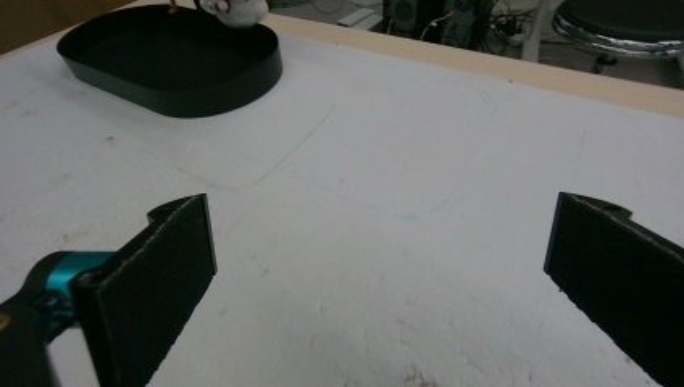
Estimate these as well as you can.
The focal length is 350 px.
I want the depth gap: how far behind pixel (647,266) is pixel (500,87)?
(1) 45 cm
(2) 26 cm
2
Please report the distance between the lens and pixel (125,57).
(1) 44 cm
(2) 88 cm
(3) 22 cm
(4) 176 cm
1
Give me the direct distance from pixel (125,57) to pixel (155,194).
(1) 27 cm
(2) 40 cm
1
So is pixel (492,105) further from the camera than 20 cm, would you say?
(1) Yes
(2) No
1
